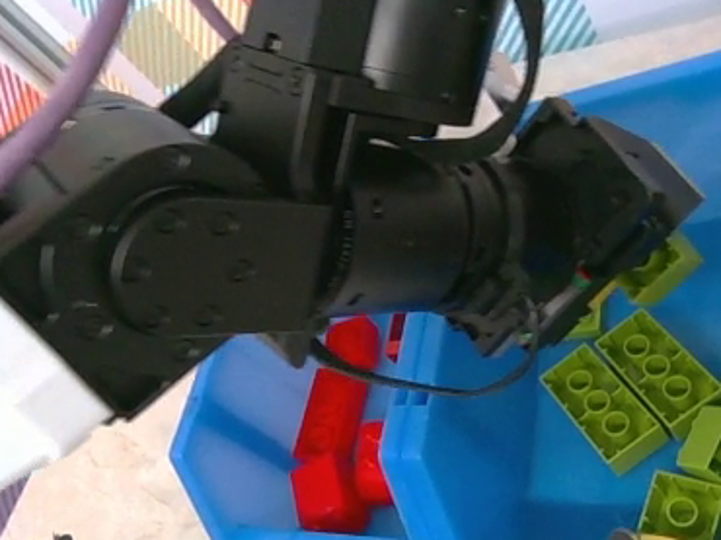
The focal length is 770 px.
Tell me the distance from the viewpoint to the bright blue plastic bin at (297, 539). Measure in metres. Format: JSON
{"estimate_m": 0.412}
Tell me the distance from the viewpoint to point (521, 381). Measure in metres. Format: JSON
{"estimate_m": 0.426}
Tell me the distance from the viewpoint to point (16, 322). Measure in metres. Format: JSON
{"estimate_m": 0.164}
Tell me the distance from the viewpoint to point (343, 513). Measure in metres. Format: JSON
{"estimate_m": 0.437}
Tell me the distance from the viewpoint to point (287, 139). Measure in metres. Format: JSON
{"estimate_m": 0.202}
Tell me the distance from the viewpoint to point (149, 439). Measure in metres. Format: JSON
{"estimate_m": 0.616}
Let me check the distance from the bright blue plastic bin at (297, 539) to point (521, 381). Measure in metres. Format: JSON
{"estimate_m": 0.150}
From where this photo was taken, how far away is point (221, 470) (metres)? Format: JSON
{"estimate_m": 0.431}
